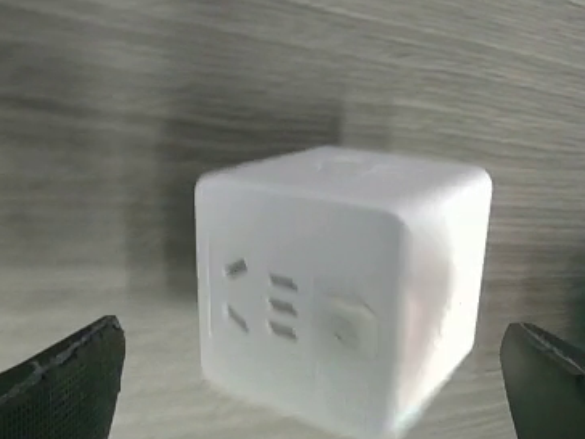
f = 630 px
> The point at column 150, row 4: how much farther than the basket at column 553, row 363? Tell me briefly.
I can't see the basket here.
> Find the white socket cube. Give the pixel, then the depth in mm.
column 339, row 290, 136 millimetres
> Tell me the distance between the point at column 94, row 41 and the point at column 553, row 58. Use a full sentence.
The point at column 553, row 58 lies at a distance from the point at column 94, row 41 of about 170 millimetres.
